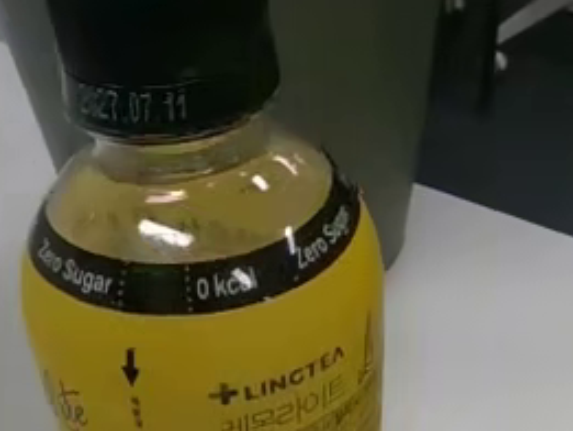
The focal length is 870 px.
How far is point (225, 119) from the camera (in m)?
0.120
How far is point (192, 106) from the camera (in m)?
0.117
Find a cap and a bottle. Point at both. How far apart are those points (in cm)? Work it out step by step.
Cap: pixel (135, 23), depth ≈ 10.9 cm
Bottle: pixel (205, 326), depth ≈ 12.6 cm
Gap across the image ≈ 3.9 cm
Depth gap = 12.6 - 10.9 = 1.7 cm
Distance = √(gap across the image² + depth gap²) = √(3.9² + 1.7²) = 4.3 cm
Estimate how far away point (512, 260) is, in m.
0.400
